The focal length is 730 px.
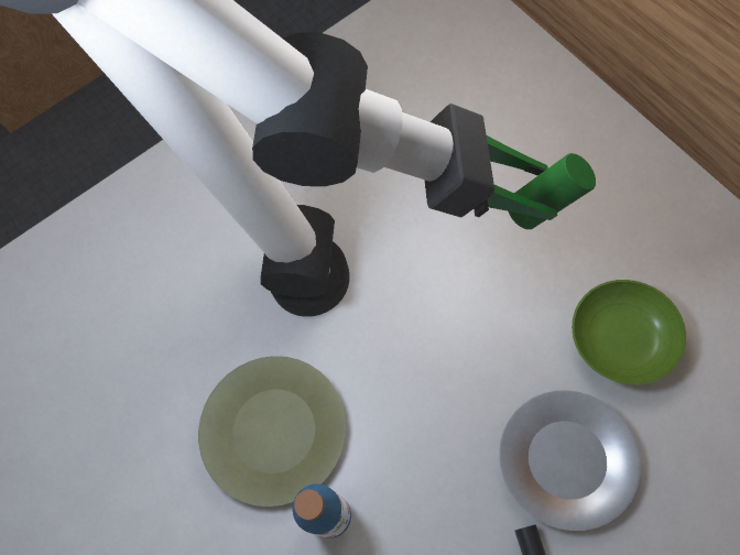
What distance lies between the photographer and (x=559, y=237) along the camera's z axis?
103.2 centimetres

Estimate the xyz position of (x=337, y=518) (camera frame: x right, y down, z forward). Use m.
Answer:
(-0.036, 0.265, 0.806)

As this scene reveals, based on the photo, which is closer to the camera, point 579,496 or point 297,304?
point 579,496

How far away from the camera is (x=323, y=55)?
1.918 ft

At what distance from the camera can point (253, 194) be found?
755mm

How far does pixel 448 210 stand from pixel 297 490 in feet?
1.433

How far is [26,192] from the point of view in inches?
76.66

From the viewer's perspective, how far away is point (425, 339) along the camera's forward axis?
99.3cm

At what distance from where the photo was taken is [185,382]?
1000 mm

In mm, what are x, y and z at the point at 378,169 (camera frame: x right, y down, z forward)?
(7, -94, 638)

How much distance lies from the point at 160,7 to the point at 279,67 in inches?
3.83

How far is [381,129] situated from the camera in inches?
24.06

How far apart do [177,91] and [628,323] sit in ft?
2.161

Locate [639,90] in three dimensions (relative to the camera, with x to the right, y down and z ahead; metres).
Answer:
(0.388, -0.269, 1.063)

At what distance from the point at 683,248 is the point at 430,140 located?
530 mm

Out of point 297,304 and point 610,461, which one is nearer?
point 610,461

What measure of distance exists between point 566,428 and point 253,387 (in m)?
0.410

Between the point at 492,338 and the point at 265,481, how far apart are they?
351 millimetres

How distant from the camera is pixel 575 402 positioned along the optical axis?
93.2 cm

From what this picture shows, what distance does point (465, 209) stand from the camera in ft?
2.238
